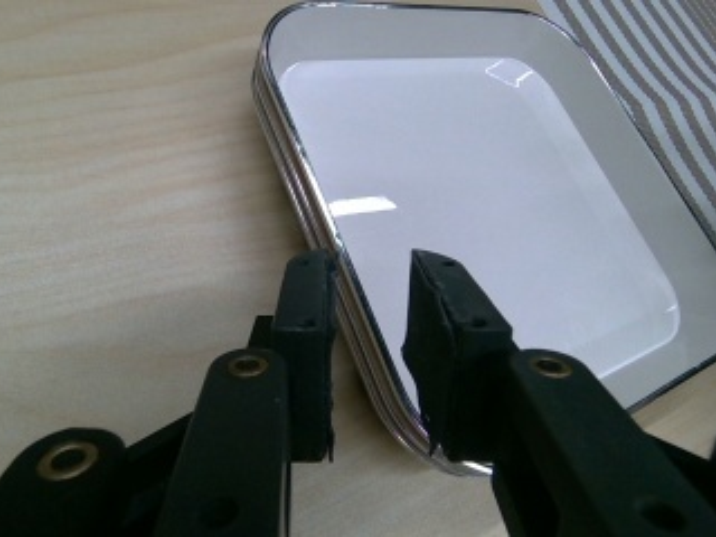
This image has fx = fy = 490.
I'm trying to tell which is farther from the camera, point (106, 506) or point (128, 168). The more distant is point (128, 168).
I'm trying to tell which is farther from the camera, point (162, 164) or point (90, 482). The more distant is point (162, 164).
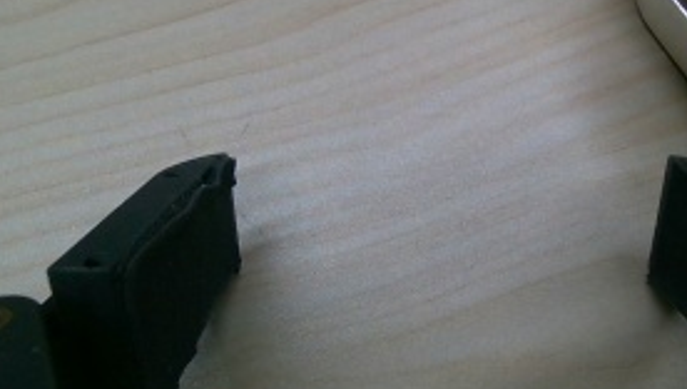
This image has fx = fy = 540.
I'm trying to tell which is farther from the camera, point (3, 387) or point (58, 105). The more distant is point (58, 105).
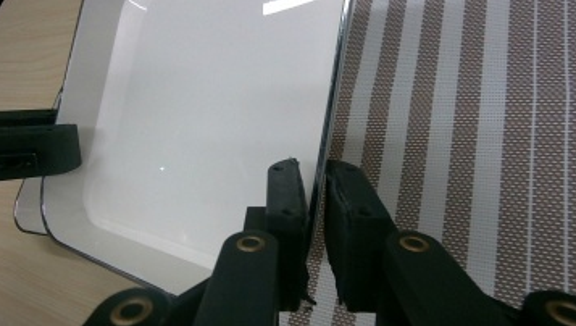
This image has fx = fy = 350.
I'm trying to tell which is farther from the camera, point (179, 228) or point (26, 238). The more distant is point (26, 238).
